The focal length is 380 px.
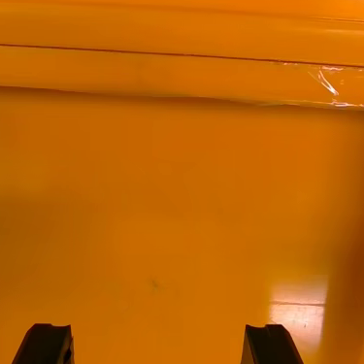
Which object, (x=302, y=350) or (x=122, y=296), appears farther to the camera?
(x=302, y=350)

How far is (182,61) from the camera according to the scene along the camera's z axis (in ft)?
0.465

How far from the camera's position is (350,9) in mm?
195

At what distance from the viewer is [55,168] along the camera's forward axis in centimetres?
22.1

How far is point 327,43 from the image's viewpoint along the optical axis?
0.465ft

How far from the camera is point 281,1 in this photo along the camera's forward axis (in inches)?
7.57

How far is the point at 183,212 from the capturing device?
0.765ft

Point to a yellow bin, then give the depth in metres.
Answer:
[168, 209], 0.232 metres

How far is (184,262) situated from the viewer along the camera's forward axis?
24.6cm

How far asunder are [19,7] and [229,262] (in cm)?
18.4

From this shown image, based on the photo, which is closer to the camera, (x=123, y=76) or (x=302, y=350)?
(x=123, y=76)

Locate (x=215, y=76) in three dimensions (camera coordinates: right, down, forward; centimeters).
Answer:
(1.3, -4.0, 14.4)

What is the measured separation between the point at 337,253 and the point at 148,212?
0.120m

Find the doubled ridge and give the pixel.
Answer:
(168, 49)

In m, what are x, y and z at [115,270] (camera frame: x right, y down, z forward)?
(-0.043, 0.056, 0.247)

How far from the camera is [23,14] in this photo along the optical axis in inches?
5.22

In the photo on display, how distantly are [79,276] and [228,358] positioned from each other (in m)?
0.117

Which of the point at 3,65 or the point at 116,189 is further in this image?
the point at 116,189

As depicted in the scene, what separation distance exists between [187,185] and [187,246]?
4.0cm
